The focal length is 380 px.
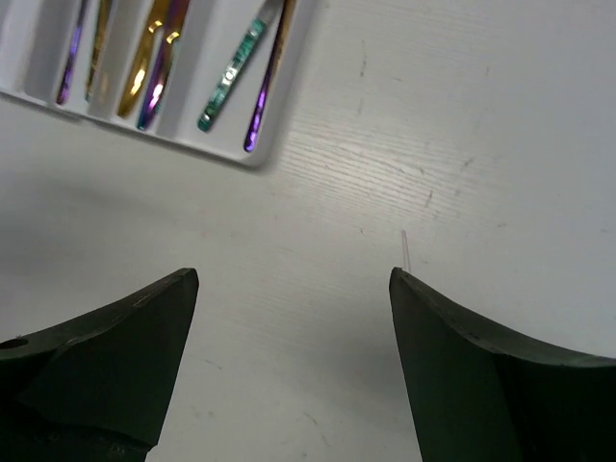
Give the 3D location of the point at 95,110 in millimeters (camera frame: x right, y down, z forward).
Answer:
(-216, -129, 380)

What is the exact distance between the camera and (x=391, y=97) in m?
0.336

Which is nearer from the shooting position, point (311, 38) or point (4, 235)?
point (311, 38)

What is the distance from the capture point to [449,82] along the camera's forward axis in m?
0.325

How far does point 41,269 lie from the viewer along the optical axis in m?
0.421

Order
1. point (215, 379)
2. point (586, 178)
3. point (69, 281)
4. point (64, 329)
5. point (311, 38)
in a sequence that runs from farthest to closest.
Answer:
point (69, 281), point (215, 379), point (311, 38), point (586, 178), point (64, 329)

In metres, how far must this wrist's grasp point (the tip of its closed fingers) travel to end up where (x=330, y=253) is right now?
0.201

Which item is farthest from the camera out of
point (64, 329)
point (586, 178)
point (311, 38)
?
point (311, 38)

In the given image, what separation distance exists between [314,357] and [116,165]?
28.6 centimetres

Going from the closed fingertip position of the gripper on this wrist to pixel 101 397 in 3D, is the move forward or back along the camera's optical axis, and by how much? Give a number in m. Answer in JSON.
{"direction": "back", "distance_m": 0.067}

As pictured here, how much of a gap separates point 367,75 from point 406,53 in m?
0.039

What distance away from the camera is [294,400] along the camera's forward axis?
0.357 m

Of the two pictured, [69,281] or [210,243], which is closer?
[210,243]

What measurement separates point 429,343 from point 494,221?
252 millimetres

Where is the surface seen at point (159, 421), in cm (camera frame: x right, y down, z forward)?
(-4.6, 5.7, 11.5)

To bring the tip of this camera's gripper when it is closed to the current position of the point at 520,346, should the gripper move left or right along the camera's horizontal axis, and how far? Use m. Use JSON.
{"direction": "right", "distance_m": 0.049}

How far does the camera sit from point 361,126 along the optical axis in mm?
342

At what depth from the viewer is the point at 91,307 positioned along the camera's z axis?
406 mm

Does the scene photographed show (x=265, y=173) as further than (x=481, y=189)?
Yes

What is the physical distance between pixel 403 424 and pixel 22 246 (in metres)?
0.451

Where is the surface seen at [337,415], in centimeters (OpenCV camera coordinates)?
(2.7, 16.6, 34.8)

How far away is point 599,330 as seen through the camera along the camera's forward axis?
0.984 feet

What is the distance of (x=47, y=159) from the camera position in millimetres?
419

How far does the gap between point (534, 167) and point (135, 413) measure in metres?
0.332

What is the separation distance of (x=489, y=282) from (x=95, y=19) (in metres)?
0.474

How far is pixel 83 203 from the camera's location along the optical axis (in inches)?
16.09

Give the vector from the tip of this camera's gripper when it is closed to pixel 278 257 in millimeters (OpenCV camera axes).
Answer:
(-22, 3, 210)
